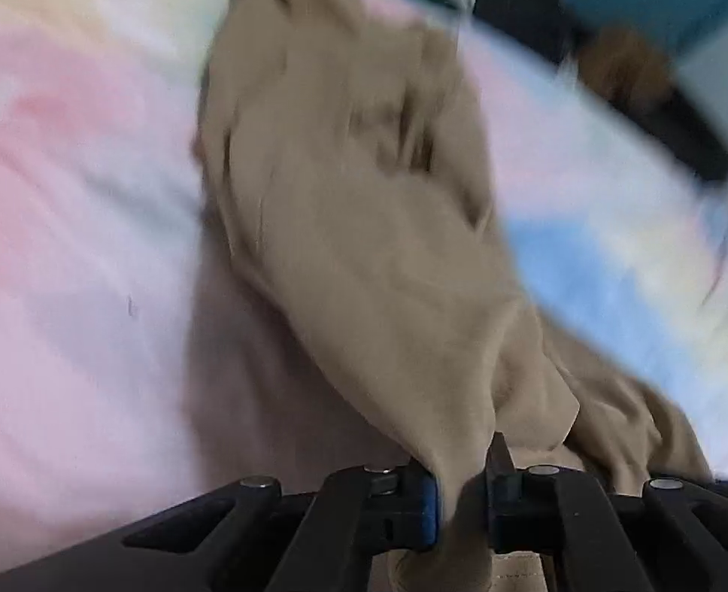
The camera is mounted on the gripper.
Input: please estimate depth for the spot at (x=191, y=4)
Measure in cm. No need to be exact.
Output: about 36 centimetres
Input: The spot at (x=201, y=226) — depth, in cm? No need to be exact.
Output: about 27 centimetres
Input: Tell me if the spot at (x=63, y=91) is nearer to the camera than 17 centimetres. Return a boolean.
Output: false
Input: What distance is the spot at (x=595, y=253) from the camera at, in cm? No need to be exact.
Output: about 58 centimetres
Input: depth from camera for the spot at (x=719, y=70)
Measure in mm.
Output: about 1723 millimetres
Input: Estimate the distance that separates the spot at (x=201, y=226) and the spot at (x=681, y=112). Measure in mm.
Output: about 1952 millimetres
